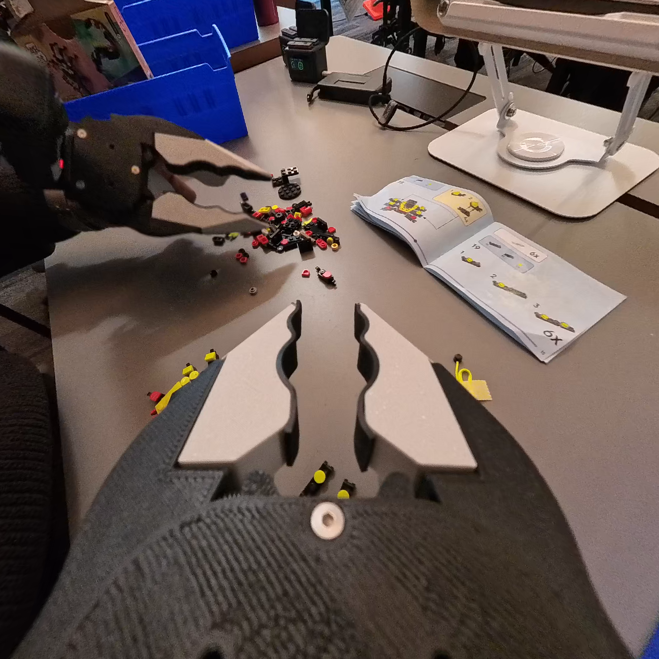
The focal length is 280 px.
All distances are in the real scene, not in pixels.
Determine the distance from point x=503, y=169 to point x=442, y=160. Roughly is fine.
A string stretched from point x=503, y=169 to point x=442, y=160 would measure 3 inches.
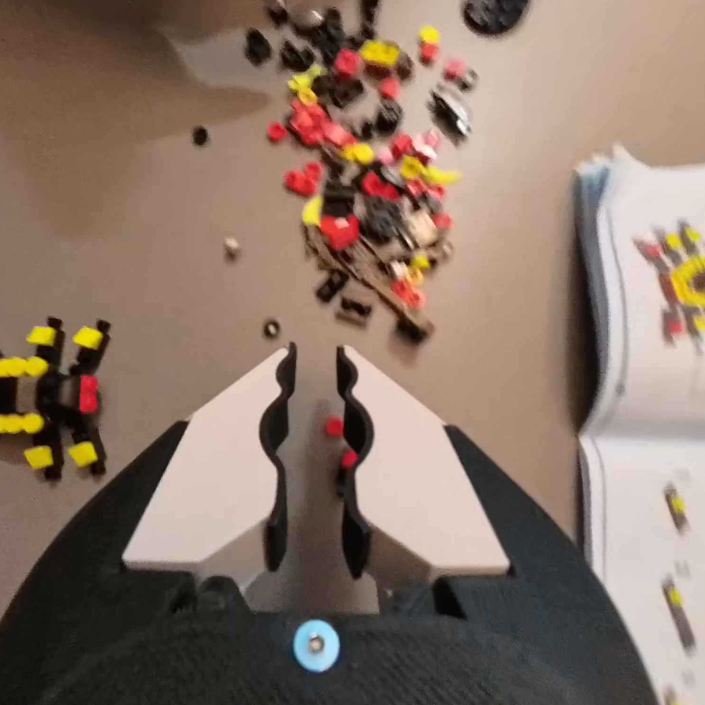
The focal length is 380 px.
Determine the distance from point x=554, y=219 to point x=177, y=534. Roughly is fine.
A string stretched from point x=554, y=219 to point x=177, y=534 would measure 8 inches.
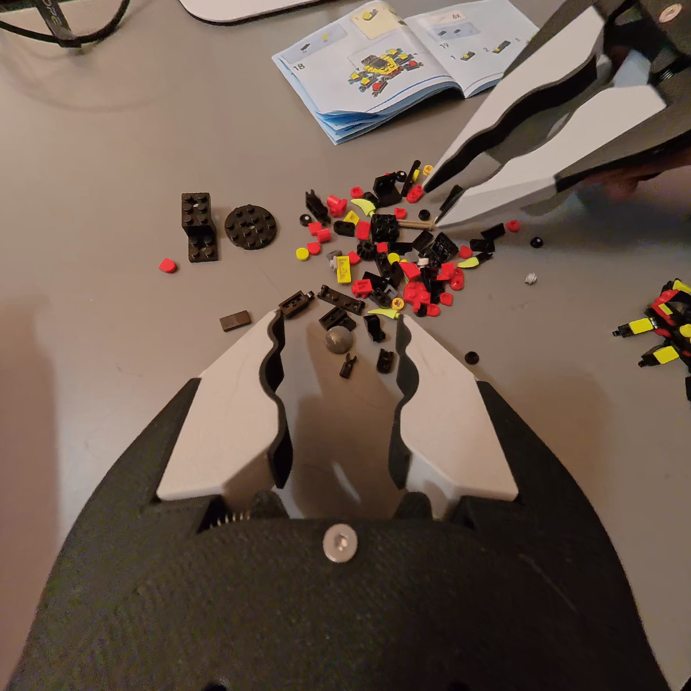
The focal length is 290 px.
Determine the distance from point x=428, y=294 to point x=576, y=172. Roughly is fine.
A string stretched from point x=428, y=294 to point x=576, y=172 would measure 3 inches.
